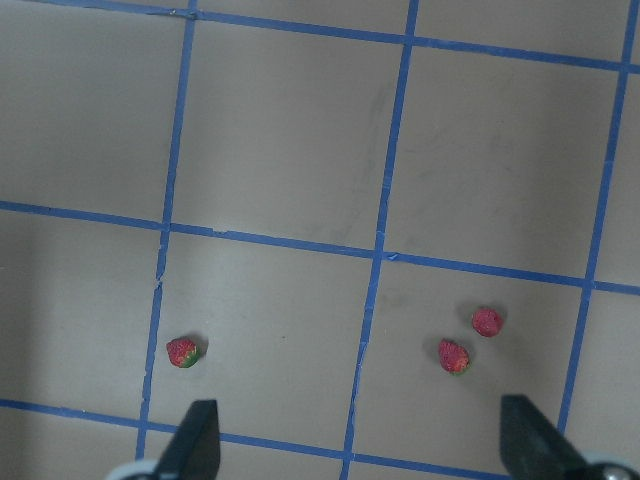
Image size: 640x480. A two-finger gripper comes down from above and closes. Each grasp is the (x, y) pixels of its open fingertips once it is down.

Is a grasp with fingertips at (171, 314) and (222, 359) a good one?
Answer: No

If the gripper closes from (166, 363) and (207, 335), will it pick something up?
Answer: Yes

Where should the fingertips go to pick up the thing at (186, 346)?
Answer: [[169, 330], [201, 370]]

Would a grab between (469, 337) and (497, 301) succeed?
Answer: Yes

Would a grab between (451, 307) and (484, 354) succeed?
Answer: No

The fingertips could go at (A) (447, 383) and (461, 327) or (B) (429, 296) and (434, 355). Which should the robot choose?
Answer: A

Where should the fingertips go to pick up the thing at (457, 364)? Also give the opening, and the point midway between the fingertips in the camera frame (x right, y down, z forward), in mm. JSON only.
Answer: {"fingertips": [[429, 353], [474, 355]], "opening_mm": 50, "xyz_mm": [146, 126, 518]}

